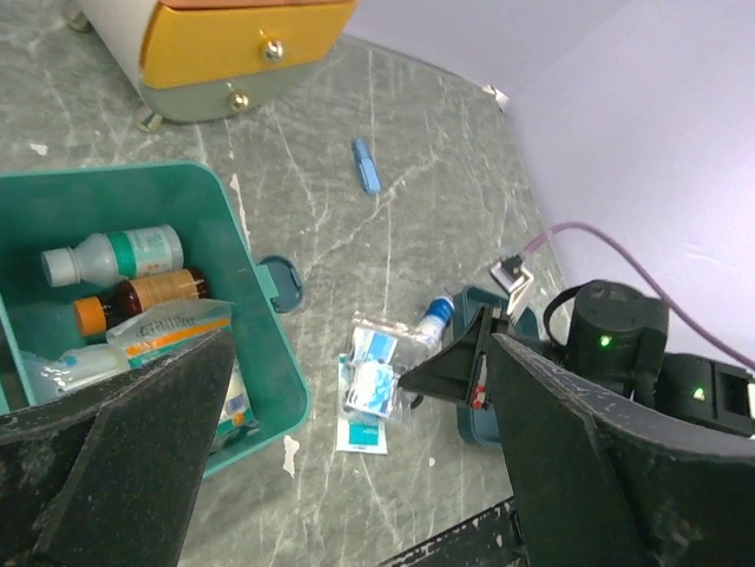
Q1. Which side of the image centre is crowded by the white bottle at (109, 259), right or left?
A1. left

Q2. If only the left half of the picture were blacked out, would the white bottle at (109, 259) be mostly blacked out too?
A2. yes

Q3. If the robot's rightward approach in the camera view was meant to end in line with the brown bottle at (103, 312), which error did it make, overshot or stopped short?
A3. overshot

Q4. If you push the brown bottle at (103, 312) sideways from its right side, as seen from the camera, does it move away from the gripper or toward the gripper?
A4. away from the gripper

